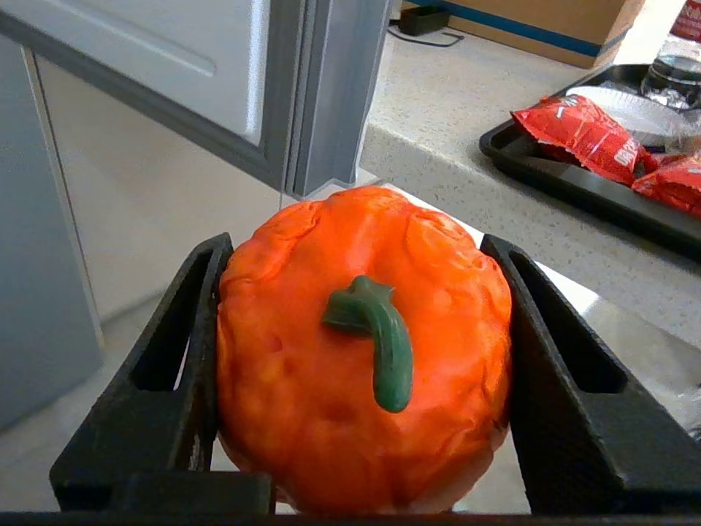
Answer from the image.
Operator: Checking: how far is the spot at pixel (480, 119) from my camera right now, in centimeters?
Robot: The spot at pixel (480, 119) lies at roughly 39 cm from the camera.
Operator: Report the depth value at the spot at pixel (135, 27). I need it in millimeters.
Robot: Looking through the camera, the spot at pixel (135, 27) is about 349 mm away.
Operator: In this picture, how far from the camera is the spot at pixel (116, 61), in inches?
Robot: In this image, the depth of the spot at pixel (116, 61) is roughly 15 in.
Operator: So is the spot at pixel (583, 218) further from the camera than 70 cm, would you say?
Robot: No
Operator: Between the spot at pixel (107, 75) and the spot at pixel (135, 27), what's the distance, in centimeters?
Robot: Straight-line distance, the spot at pixel (107, 75) to the spot at pixel (135, 27): 6 cm.
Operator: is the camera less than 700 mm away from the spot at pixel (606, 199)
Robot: Yes
